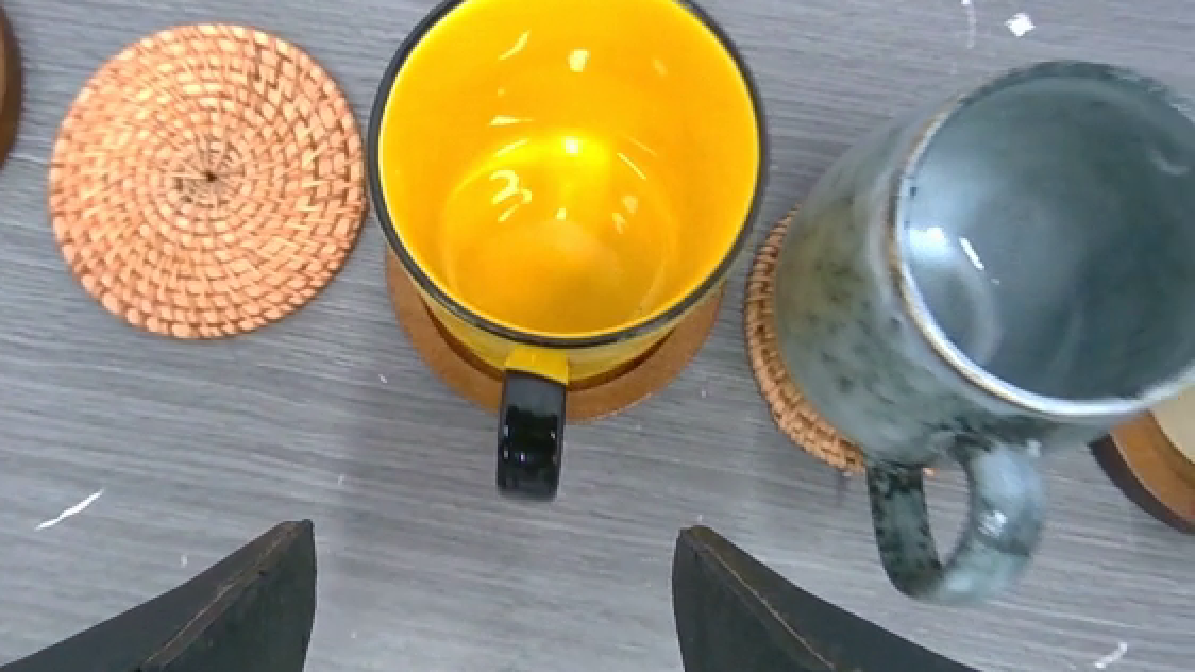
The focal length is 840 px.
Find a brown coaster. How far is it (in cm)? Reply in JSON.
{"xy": [626, 388], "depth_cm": 26.2}
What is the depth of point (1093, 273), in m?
0.230
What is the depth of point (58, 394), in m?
0.277
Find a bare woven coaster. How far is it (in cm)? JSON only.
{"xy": [209, 179], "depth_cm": 27.5}
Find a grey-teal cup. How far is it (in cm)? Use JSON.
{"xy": [994, 264], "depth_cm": 25.8}
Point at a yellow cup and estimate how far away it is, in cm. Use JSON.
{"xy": [568, 158], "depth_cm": 25.7}
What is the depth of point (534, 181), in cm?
26.4
